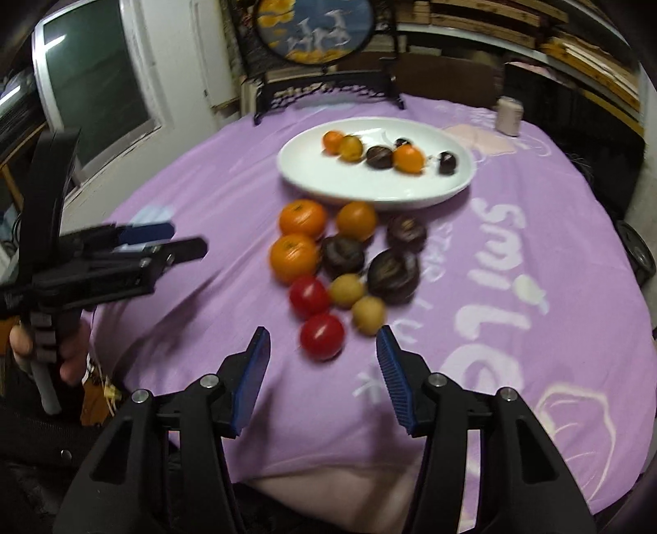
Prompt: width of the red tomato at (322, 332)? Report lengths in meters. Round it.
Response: 0.03 m

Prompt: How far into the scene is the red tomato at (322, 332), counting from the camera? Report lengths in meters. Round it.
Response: 0.15 m

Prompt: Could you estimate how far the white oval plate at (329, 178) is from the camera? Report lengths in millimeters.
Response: 301 mm

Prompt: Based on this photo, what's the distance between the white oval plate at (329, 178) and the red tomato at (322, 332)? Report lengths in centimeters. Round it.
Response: 21 cm

